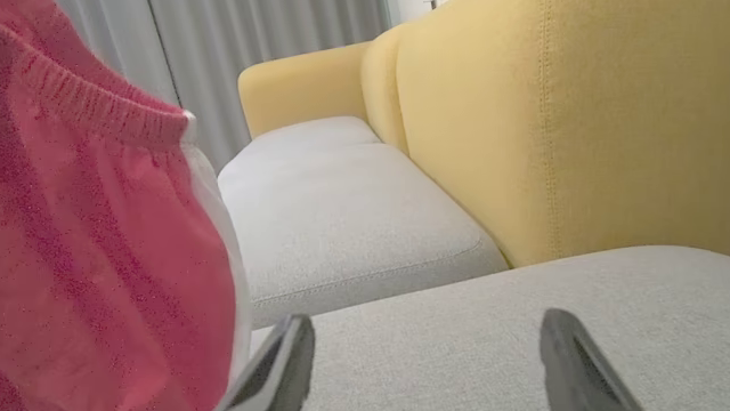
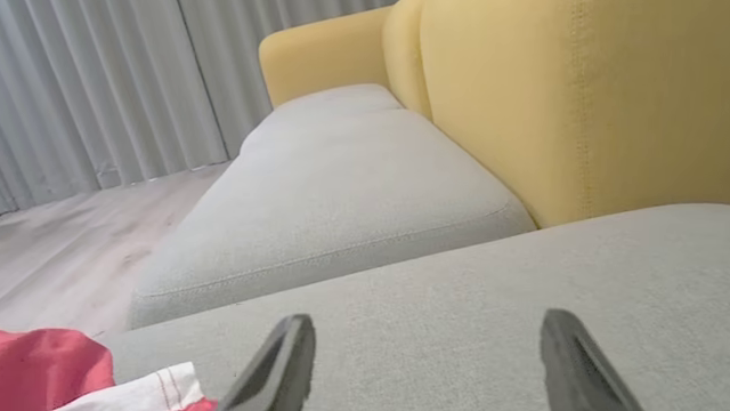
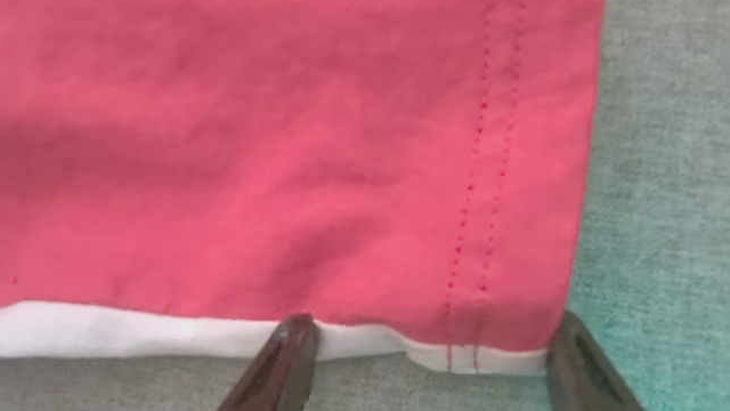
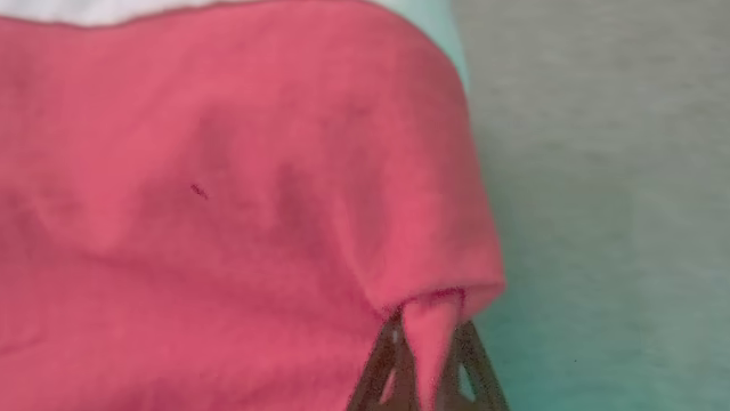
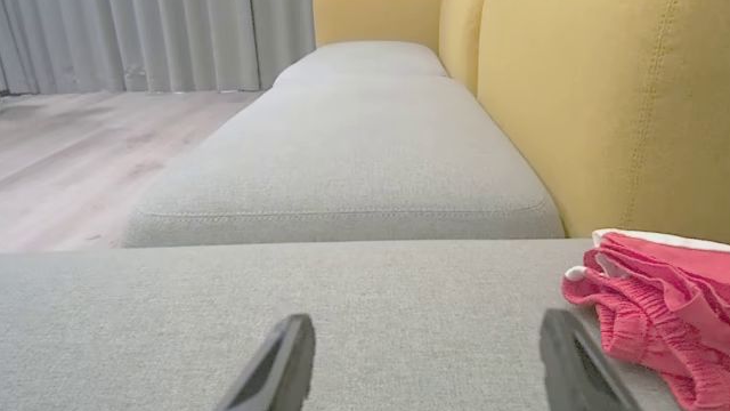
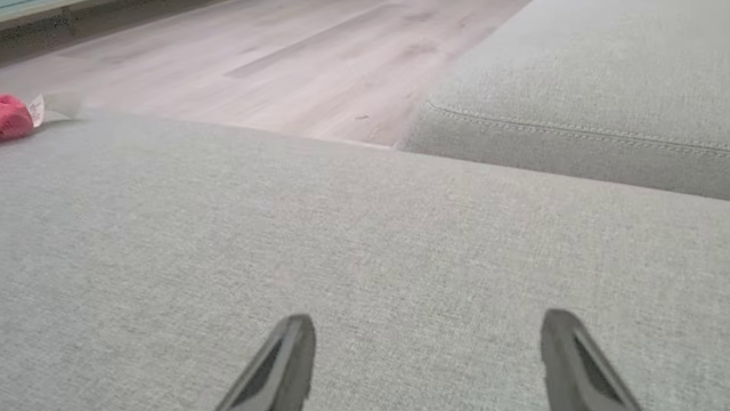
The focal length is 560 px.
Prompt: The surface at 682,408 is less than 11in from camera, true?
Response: Yep

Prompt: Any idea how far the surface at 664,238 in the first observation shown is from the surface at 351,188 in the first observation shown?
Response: Approx. 22.9in

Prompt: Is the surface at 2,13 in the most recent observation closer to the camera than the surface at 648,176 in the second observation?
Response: Nope

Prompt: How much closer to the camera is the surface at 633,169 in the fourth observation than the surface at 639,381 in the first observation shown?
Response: 7.0in

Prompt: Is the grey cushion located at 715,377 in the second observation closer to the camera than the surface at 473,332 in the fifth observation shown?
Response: Yep

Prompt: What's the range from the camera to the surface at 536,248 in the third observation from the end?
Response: Approx. 5.0in

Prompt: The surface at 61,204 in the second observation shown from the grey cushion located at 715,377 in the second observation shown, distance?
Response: Approx. 160.4in

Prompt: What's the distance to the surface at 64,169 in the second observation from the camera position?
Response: Approx. 155.9in

